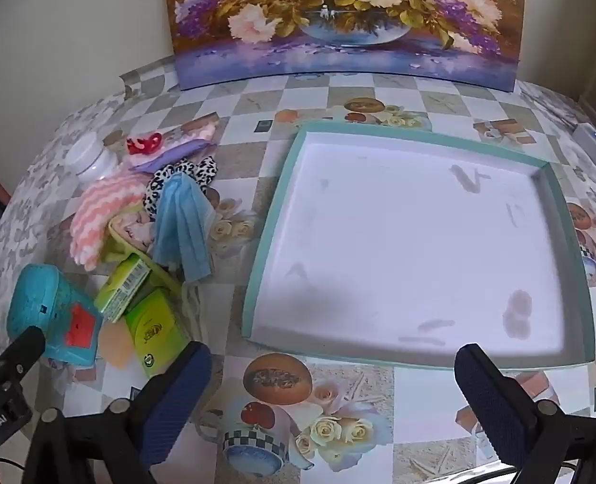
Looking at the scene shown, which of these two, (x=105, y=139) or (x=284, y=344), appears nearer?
(x=284, y=344)

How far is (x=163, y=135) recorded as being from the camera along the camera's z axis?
39.4cm

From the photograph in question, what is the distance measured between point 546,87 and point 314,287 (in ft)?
2.099

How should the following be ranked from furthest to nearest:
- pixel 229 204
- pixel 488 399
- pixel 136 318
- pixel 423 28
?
1. pixel 423 28
2. pixel 229 204
3. pixel 136 318
4. pixel 488 399

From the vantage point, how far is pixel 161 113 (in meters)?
0.435

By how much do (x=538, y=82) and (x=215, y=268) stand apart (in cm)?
68.0

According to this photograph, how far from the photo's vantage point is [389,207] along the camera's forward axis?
0.265 meters

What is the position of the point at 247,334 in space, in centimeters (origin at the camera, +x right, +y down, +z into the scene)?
(-3.7, 6.5, 19.7)

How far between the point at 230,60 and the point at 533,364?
0.576 m

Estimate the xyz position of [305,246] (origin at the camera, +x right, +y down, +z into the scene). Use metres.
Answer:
(0.007, 0.004, 0.255)

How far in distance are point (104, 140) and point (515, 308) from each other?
64.8cm

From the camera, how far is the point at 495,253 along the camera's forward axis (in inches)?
8.83

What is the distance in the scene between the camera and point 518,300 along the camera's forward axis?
0.650 ft

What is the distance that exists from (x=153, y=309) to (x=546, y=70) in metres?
0.762

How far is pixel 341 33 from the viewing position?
1.202 feet

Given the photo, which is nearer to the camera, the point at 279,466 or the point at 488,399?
the point at 488,399

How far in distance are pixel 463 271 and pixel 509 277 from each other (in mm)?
48

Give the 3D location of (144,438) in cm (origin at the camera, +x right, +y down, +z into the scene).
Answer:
(-4.2, 5.0, 5.6)

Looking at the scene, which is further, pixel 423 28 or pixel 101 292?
pixel 423 28

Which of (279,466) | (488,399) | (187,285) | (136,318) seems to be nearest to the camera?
(488,399)

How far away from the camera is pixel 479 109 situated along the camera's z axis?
334 mm

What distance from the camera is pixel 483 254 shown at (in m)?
0.226

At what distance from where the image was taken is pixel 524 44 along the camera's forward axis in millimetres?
337
